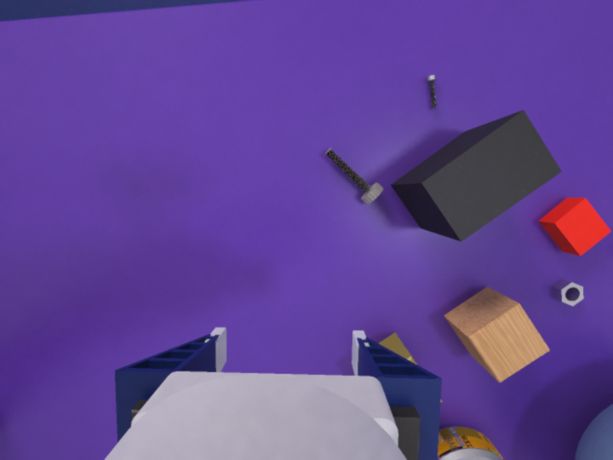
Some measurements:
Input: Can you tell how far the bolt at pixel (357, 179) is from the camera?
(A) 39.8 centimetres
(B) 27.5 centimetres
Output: (B)
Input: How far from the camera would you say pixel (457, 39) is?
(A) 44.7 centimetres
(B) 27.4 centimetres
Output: (B)
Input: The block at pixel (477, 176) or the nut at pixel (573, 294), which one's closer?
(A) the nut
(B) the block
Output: (B)
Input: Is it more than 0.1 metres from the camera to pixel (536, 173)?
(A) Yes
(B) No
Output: (A)
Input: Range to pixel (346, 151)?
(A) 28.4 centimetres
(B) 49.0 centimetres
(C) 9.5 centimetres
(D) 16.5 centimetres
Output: (A)
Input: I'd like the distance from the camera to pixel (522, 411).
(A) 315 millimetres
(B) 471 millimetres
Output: (A)
